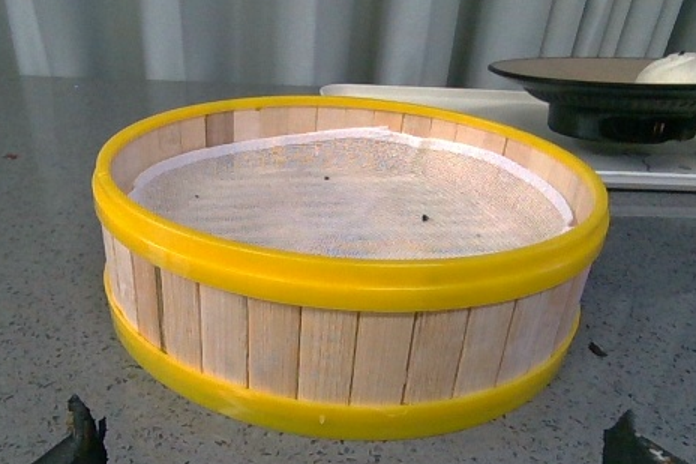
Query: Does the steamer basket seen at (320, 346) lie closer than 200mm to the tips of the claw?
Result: yes
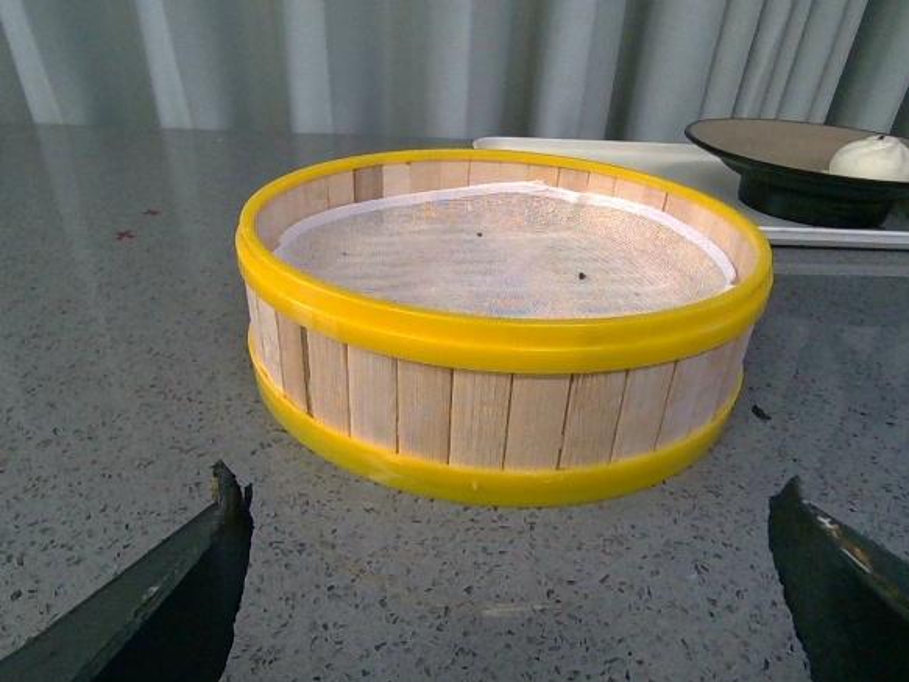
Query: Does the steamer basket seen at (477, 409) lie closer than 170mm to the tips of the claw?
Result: yes
